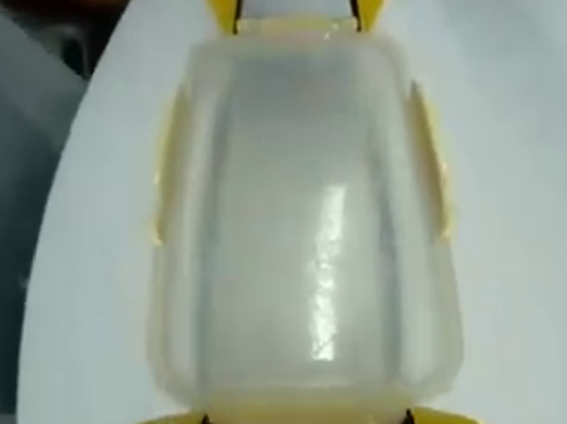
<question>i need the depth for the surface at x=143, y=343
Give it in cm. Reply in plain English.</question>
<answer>The surface at x=143, y=343 is at a depth of 20.3cm.</answer>
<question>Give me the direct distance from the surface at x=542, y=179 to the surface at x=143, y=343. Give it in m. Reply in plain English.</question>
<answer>Measured point to point, the surface at x=542, y=179 and the surface at x=143, y=343 are 0.287m apart.</answer>
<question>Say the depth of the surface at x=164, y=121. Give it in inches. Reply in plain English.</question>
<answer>The distance from the camera to the surface at x=164, y=121 is 10.4in.</answer>
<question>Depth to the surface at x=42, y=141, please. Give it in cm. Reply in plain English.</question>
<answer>From the lens, the surface at x=42, y=141 is about 26.4cm away.</answer>
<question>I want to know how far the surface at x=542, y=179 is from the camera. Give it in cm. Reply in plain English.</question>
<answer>Looking through the camera, the surface at x=542, y=179 is about 23.3cm away.</answer>
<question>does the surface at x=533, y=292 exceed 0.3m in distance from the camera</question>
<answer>No.</answer>
